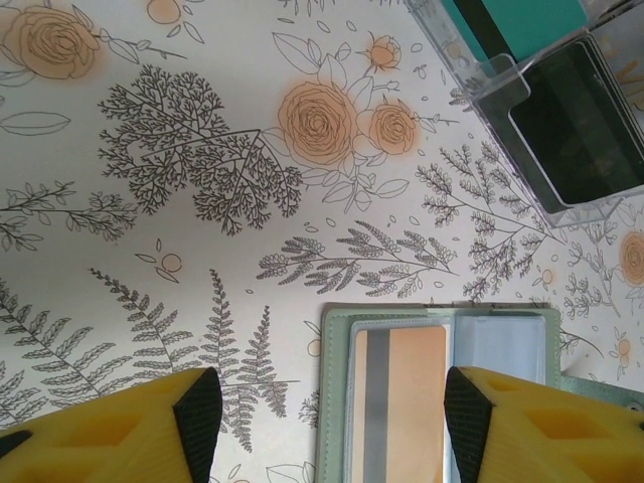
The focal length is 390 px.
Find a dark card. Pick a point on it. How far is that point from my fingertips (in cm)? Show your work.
Where the fingertips would meet: at (333, 385), depth: about 9.4 cm
Dark card: at (584, 126), depth: about 20.3 cm
Ahead = object depth - fingertip depth = 20.3 - 9.4 = 10.9 cm
Right of the fingertips: about 13.4 cm
Down from the fingertips: about -9.5 cm
Total distance = sqrt(ahead^2 + right^2 + down^2) = sqrt(10.9^2 + 13.4^2 + (-9.5)^2) = 19.7 cm
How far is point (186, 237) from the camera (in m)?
0.158
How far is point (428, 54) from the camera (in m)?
0.212
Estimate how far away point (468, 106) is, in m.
0.223
